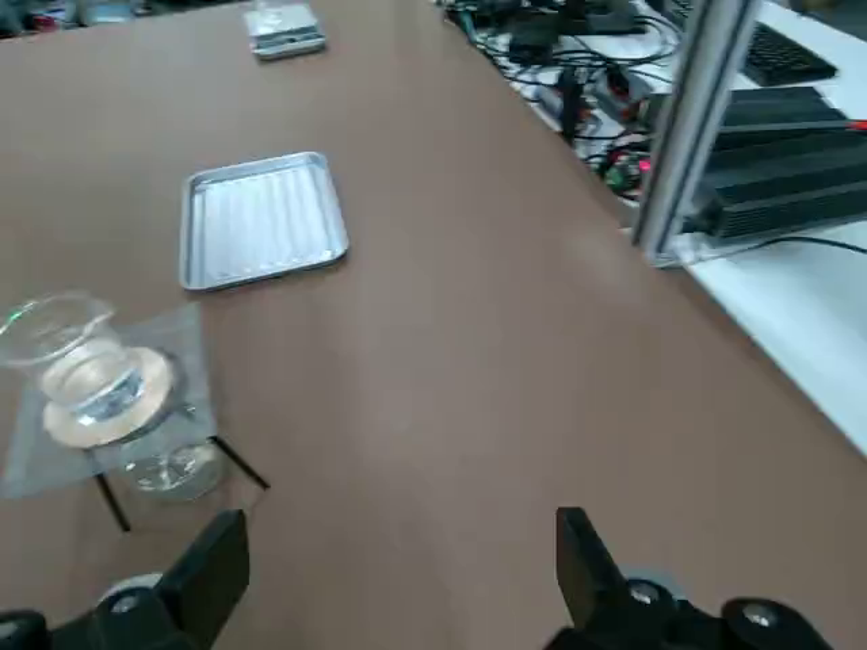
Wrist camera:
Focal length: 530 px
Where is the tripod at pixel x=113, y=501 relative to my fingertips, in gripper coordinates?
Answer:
Left 24.6 centimetres, down 11.2 centimetres, forward 24.2 centimetres
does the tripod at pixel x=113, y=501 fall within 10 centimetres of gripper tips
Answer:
No
